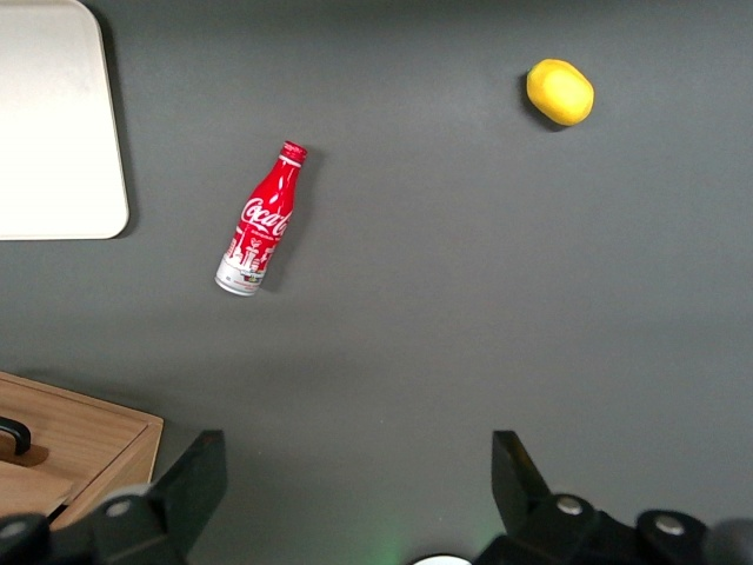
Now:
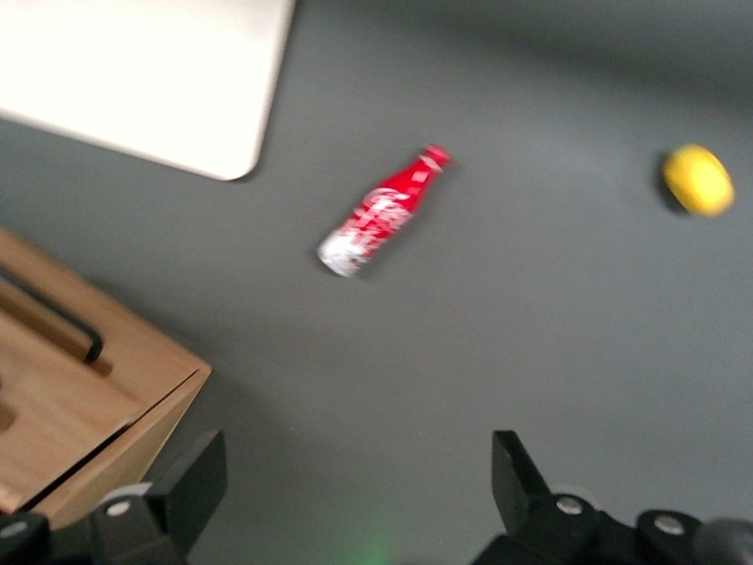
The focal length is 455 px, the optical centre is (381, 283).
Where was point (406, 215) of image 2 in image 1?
[280, 219]
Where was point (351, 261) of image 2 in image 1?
[246, 280]
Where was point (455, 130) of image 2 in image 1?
[307, 118]
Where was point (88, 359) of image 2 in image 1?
[18, 452]
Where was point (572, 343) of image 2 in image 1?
[496, 289]
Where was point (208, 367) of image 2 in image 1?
[159, 419]
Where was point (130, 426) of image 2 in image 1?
[69, 503]
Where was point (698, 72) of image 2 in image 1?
out of view
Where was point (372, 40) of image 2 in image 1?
[195, 58]
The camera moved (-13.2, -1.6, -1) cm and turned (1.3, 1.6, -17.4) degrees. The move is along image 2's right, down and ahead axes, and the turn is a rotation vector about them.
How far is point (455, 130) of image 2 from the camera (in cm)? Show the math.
Same point in image 1: (307, 118)
Lens distortion: small
Corrected for the turn = (307, 118) rotated by (-1.3, -1.6, 17.4) degrees = (346, 113)
Shift in x = 346 - 455 = -109 px
Pixels from centre = 346 - 381 = -35 px
Depth = (focal length · move right - pixels from centre · move ahead) / shift = (455 · (-13.2) - (-35) · (-1)) / (-109) = (-6006 - 35) / (-109) = -6041 / (-109) = 55.4 cm
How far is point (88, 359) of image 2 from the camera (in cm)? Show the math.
Same point in image 1: (18, 452)
Lens distortion: small
Corrected for the turn = (18, 452) rotated by (-1.3, -1.6, 17.4) degrees = (-42, 346)
Shift in x = -42 - 88 = -130 px
Pixels from centre = -42 - 381 = -423 px
Depth = (focal length · move right - pixels from centre · move ahead) / shift = (455 · (-13.2) - (-423) · (-1)) / (-130) = (-6006 - 423) / (-130) = -6429 / (-130) = 49.5 cm
